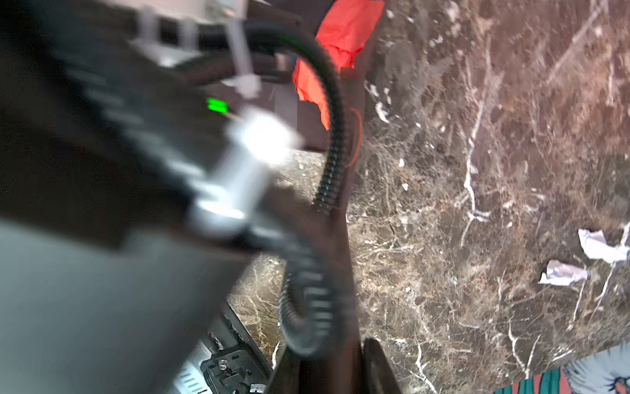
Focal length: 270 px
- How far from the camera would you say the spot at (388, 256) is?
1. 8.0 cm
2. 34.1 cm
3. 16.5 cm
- 2
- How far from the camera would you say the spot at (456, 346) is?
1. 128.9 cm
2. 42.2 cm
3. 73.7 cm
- 2
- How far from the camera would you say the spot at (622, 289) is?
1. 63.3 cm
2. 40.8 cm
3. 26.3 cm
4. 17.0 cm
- 2
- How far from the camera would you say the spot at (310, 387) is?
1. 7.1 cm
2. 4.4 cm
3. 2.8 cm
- 1
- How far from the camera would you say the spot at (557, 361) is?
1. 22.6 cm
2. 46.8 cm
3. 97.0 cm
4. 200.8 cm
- 2
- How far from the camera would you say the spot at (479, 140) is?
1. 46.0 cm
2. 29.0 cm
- 2
